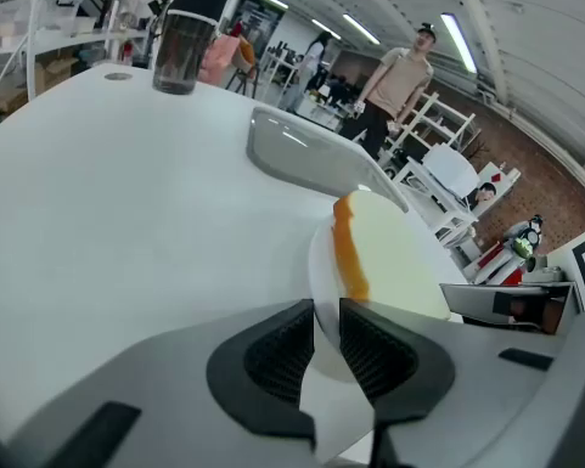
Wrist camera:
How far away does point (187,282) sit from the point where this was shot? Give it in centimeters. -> 12.3 centimeters
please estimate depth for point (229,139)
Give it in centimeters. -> 24.7 centimeters
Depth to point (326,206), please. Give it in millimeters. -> 248 millimeters
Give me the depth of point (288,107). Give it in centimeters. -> 296.1 centimeters
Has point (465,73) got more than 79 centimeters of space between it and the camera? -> yes
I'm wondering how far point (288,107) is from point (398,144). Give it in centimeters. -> 238.3 centimeters
